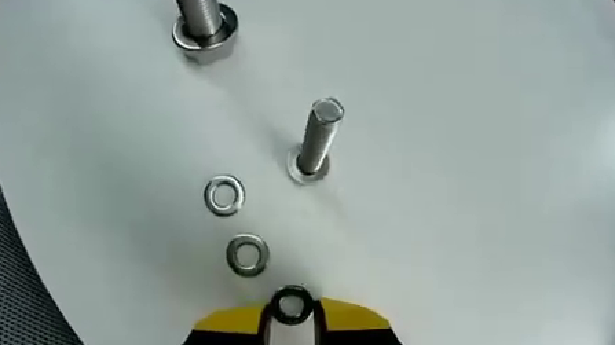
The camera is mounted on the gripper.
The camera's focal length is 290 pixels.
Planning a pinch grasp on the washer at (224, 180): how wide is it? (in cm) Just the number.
1.9
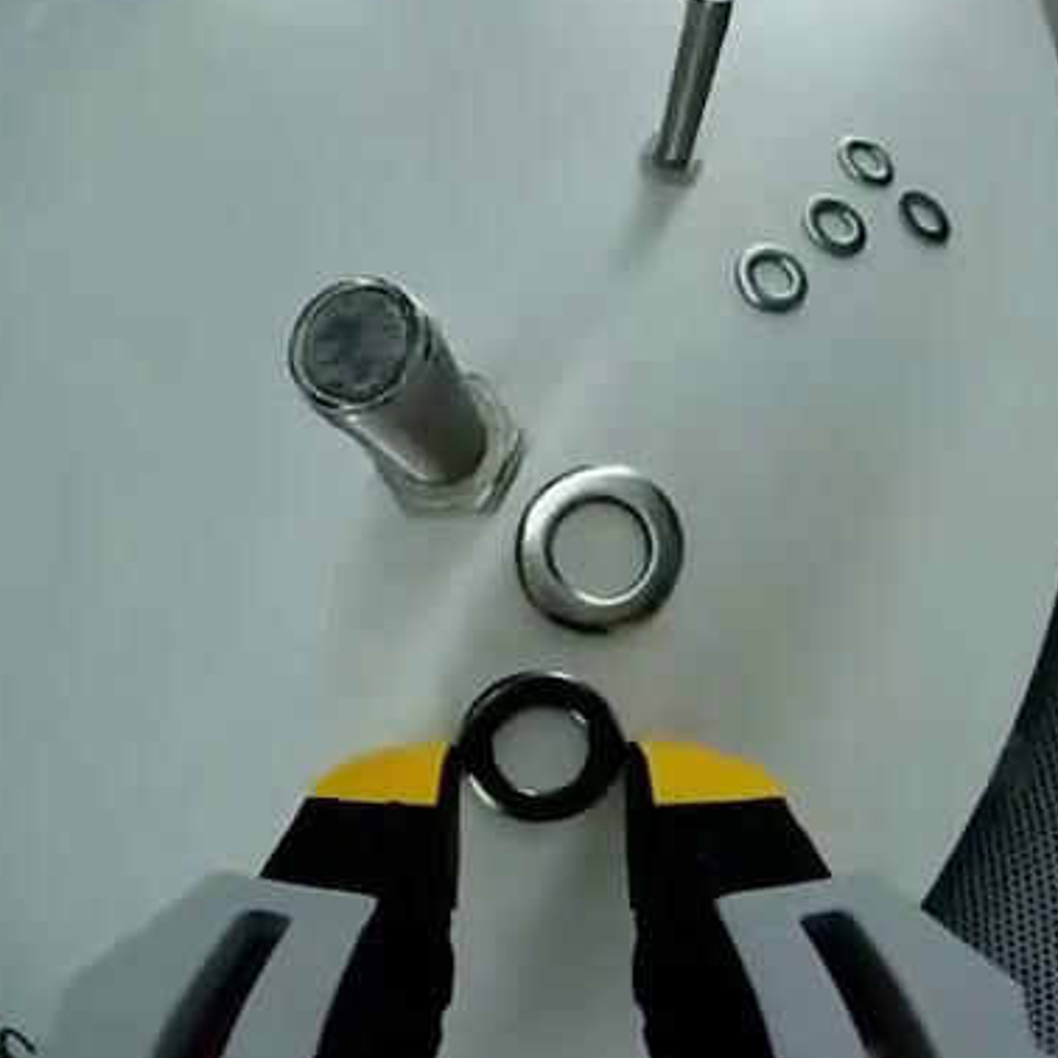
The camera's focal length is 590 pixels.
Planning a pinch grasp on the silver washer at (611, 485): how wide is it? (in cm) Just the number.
3.8
